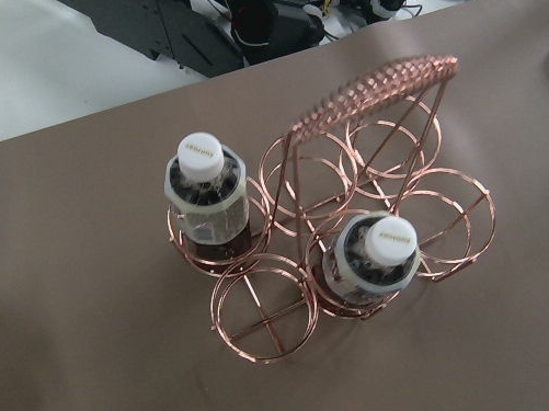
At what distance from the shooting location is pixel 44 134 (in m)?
0.60

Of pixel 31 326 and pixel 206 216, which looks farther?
pixel 31 326

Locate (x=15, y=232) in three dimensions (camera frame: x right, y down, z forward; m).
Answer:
(-0.281, 0.030, 0.560)

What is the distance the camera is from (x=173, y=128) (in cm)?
60.8

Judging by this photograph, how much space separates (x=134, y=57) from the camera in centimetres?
71.7

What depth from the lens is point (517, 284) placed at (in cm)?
54.5

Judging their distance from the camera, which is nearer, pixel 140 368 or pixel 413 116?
pixel 140 368

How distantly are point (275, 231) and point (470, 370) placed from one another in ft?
0.82

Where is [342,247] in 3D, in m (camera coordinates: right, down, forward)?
(0.053, 0.032, 0.394)

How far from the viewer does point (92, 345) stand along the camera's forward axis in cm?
52.0

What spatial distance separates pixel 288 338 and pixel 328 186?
0.577 feet

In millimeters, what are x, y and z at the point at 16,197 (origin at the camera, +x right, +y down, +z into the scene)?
(-286, -8, 574)

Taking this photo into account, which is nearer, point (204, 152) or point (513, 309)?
point (204, 152)

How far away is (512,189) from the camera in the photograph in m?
0.58

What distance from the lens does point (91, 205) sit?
22.55 inches

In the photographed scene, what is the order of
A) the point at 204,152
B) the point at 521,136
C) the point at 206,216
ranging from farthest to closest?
the point at 521,136, the point at 206,216, the point at 204,152

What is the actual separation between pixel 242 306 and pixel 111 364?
14.3 cm

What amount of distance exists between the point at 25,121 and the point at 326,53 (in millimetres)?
421

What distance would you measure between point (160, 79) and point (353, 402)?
48.3cm

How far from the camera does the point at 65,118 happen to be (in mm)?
718

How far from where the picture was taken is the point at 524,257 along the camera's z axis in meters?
0.56

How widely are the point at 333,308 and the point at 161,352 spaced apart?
0.18 metres

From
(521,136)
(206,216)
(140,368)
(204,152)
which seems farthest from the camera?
(521,136)
